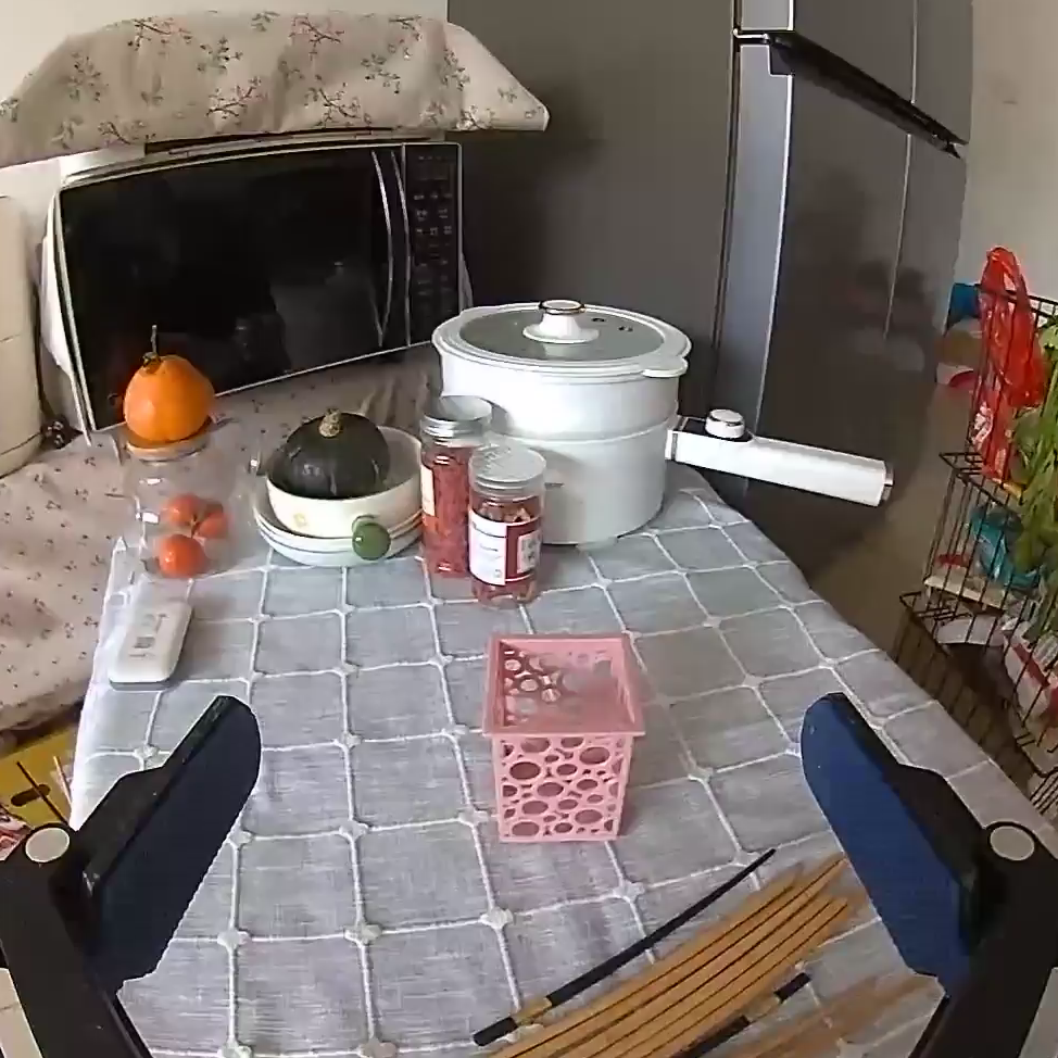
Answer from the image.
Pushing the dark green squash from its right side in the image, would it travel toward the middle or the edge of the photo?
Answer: the edge
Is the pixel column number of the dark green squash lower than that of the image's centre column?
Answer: yes
